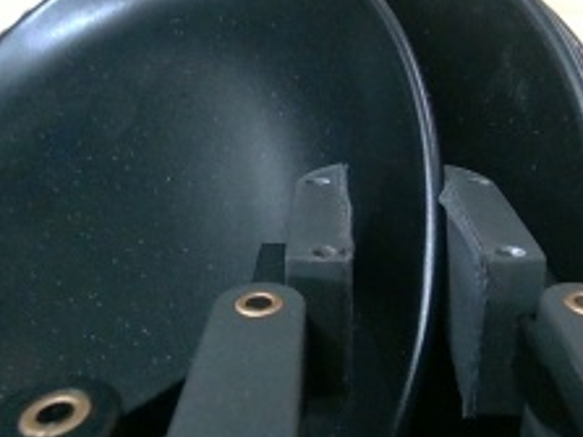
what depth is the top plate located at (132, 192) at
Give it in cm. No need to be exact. About 18cm
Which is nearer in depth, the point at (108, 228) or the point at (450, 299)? The point at (450, 299)
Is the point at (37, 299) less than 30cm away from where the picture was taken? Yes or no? Yes
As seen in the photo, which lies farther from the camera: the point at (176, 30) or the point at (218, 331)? The point at (176, 30)
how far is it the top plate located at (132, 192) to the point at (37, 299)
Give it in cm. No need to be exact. About 4cm
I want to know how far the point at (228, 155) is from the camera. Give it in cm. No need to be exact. About 16cm
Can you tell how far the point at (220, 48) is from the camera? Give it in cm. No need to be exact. About 17cm
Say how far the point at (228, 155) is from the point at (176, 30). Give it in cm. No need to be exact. About 5cm
